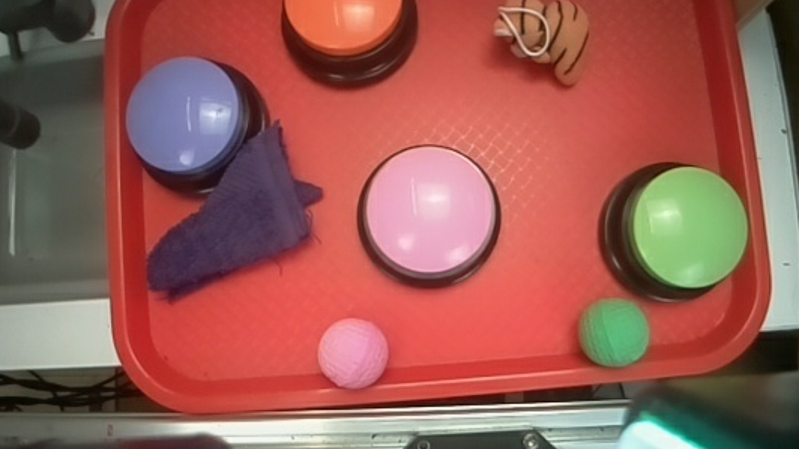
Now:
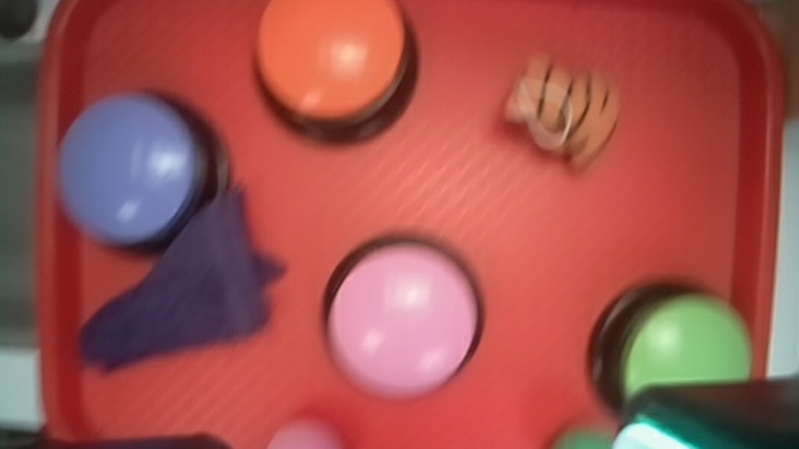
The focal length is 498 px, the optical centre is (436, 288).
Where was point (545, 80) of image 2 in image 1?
[522, 6]
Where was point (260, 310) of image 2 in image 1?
[304, 225]
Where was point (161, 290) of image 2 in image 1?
[217, 216]
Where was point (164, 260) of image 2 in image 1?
[218, 188]
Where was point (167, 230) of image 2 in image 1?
[218, 167]
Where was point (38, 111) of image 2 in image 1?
[103, 89]
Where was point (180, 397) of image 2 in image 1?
[238, 316]
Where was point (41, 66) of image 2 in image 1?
[102, 58]
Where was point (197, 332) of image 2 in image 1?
[250, 251]
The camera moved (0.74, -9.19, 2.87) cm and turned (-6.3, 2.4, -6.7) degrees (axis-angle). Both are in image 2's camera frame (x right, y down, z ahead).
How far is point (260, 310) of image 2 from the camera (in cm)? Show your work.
In image 1: (304, 225)
Lens distortion: small
With the camera's turn undone = (304, 225) rotated by (6.3, -2.4, 6.7) degrees = (290, 150)
Shift in y = 150 - 310 = -160 px
Pixels from centre = 150 - 288 = -138 px
Depth = (focal length · move down - pixels from centre · move ahead) / shift = (498 · (-9.19) - (-138) · 2.87) / (-160) = (-4576.62 - (-396.06)) / (-160) = -4180.56 / (-160) = 26.1 cm
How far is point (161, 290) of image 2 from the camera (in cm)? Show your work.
In image 1: (217, 216)
Lens distortion: small
With the camera's turn undone = (217, 216) rotated by (6.3, -2.4, 6.7) degrees = (199, 129)
Shift in y = 129 - 290 = -161 px
Pixels from centre = 129 - 288 = -159 px
Depth = (focal length · move down - pixels from centre · move ahead) / shift = (498 · (-9.19) - (-159) · 2.87) / (-161) = (-4576.62 - (-456.33)) / (-161) = -4120.29 / (-161) = 25.6 cm
